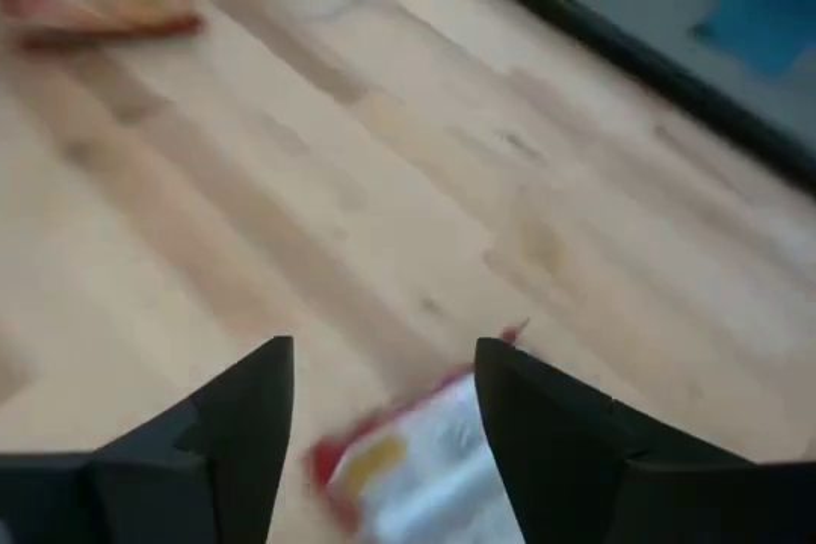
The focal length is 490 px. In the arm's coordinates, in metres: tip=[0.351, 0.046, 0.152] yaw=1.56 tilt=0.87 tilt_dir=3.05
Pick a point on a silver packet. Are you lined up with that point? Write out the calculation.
Silver packet: at (432, 463)
Where the gripper would land if lowered vertically: (327, 465)
Offset right in the picture: about 0.041 m
Offset up in the picture: about -0.006 m
Picture right, in the arm's axes = (cos(yaw), sin(yaw)) = (cos(1.56), sin(1.56)) = (0.011, 1.000)
Picture up, in the arm's axes = (-sin(yaw), cos(yaw)) = (-1.000, 0.011)
Move = offset right * picture right + offset up * picture up = 0.041 * (0.011, 1.000) + (-0.006) * (-1.000, 0.011) = (0.006, 0.041) m
Goal = tip + move = (0.351, 0.046) + (0.006, 0.041) = (0.357, 0.087) m
Distance to move = sqrt(0.006^2 + 0.041^2) = 0.041 m
Lined up (within 0.02 m)? 0.041 >= 0.02, so no
